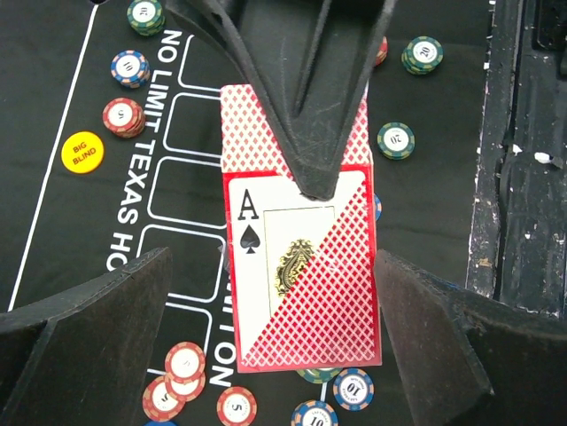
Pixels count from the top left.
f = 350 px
Do we move right or left to line up with the blue chip at (353,388)?
right
Could you tell me how far to the left or right the red-and-cream round chip at (236,406) is from the fingers in cm?
left by 3.8 centimetres
The blue chip at (353,388) — how far ahead of the fingertips along the approach axis in cm?
approx. 0.7 centimetres
